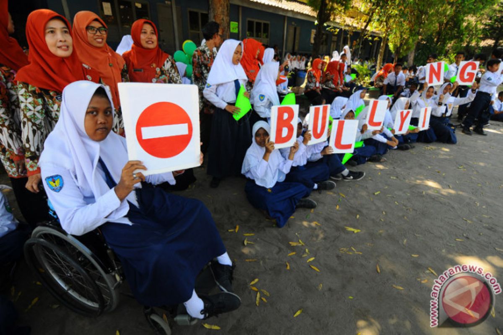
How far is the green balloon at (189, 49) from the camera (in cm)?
541.8
